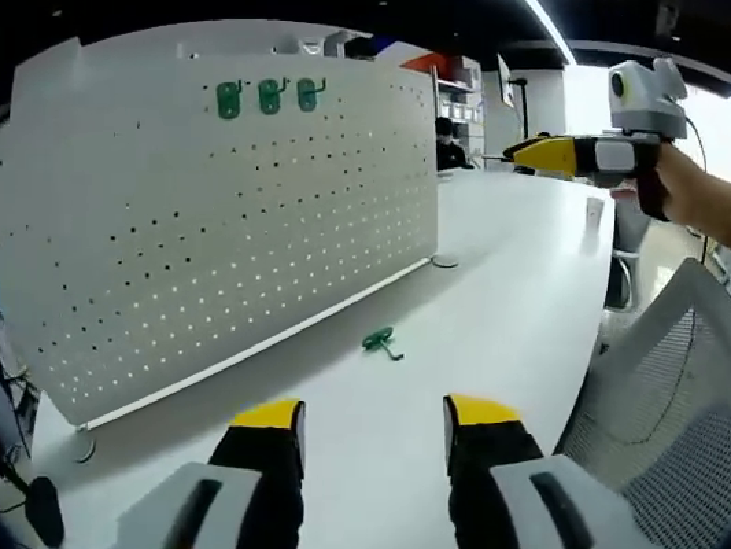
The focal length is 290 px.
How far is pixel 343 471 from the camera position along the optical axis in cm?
21.2

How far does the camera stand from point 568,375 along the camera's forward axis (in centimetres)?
26.6

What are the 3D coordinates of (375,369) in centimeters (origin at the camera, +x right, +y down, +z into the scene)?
(1.1, 11.2, 32.7)

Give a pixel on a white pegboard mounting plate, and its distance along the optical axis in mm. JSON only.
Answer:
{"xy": [216, 231], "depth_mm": 290}

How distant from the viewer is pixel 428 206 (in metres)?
0.54

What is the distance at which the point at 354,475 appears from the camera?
0.681 feet

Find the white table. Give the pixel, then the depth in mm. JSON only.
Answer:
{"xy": [504, 286], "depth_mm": 466}

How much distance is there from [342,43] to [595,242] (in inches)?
113.18

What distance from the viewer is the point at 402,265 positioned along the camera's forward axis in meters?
0.53

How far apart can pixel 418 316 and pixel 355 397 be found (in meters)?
0.17

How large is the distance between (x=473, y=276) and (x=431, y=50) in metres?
4.70

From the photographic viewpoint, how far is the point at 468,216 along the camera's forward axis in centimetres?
84.6

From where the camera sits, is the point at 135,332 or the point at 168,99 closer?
the point at 168,99

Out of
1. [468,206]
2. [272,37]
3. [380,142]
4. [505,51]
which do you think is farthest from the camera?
[505,51]

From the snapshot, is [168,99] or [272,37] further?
[272,37]

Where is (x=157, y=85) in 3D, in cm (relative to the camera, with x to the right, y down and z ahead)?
(-21.2, -18.6, 18.8)

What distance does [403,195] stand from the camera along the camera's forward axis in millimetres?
479

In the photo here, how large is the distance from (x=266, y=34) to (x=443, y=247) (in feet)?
10.10

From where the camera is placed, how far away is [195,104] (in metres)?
0.23

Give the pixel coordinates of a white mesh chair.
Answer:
(675, 380)
